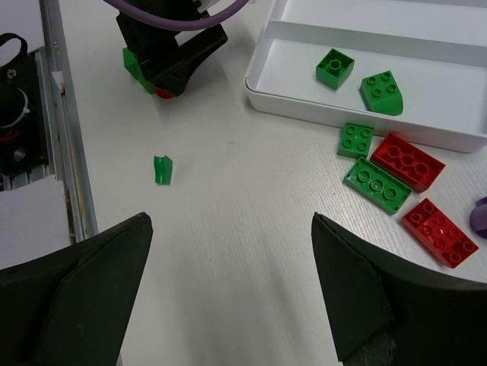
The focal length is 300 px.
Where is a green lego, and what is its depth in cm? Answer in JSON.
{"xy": [379, 89], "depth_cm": 32.5}
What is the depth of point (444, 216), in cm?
28.6
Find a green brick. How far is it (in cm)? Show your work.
Location: (366, 177)
Edges: (352, 168), (403, 203)
Apparent span = √((403 − 352)² + (203 − 168)²) = 62 px
True span ≈ 6.3 cm
Distance from the camera = focal length × true span / apparent span = 300 × 6.3 / 62 = 30.5 cm
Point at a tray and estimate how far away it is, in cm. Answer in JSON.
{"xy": [431, 42], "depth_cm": 32.2}
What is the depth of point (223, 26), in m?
0.427
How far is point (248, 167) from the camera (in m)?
0.364
